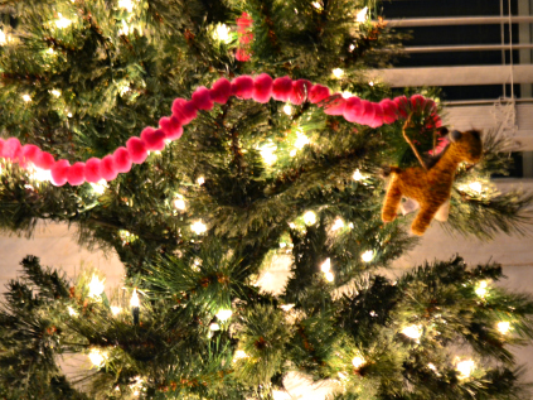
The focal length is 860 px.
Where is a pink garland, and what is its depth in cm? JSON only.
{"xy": [184, 116], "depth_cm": 87.6}
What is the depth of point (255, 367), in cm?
88.4
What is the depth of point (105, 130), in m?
0.956
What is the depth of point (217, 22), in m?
0.914
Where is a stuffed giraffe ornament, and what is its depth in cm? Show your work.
Pixel: (430, 179)
Edge pixels: (387, 222), (475, 130)
Span in the image = sqrt((475 - 387)^2 + (222 - 130)^2) = 127 px
True span: about 12.9 cm
Depth = focal length * true span / span in the image = 860 * 12.9 / 127 = 87.4 cm
